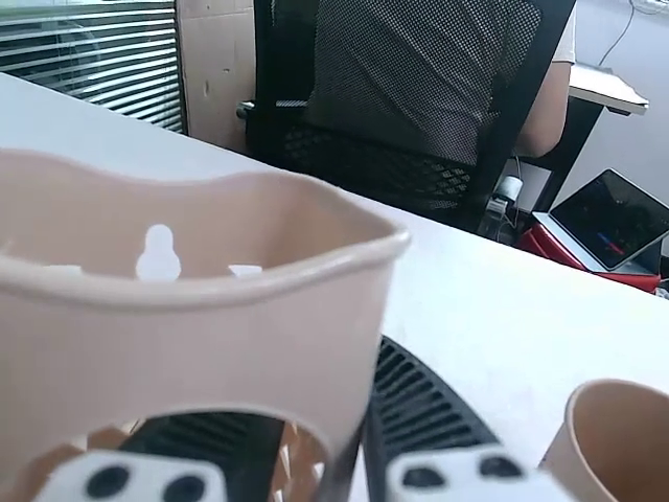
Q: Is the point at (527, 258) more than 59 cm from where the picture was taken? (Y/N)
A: N
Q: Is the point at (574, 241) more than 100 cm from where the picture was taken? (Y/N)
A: Y
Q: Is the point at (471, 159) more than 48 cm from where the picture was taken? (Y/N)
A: Y
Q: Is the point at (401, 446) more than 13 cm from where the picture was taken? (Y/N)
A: N
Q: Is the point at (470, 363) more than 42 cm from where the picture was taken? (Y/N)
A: N
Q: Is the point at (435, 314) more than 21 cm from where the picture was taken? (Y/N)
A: Y
